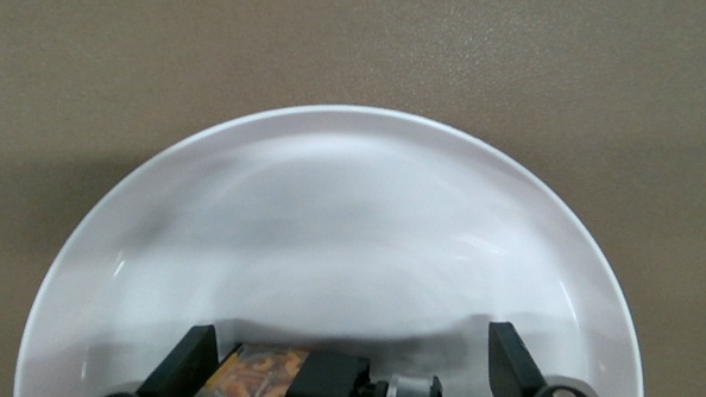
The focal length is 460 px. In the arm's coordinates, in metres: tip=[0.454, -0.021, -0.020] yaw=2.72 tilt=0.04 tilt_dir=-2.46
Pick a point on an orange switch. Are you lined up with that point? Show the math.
Orange switch: pixel (311, 396)
Spot straight below the gripper: (352, 332)
Gap right in the image: about -0.009 m
Gap up in the image: about 0.004 m
Image right, in the arm's axes = (cos(yaw), sin(yaw)) = (cos(2.72), sin(2.72)) = (-0.912, 0.409)
Image up, in the arm's axes = (-sin(yaw), cos(yaw)) = (-0.409, -0.912)
Move = gap right * image right + gap up * image up = -0.009 * (-0.912, 0.409) + 0.004 * (-0.409, -0.912) = (0.007, -0.007) m
New position = tip + move = (0.454, -0.021) + (0.007, -0.007) = (0.461, -0.028) m
Distance to move = sqrt(0.007^2 + (-0.007)^2) = 0.010 m
Lined up (within 0.02 m)? 0.010 < 0.02, so yes
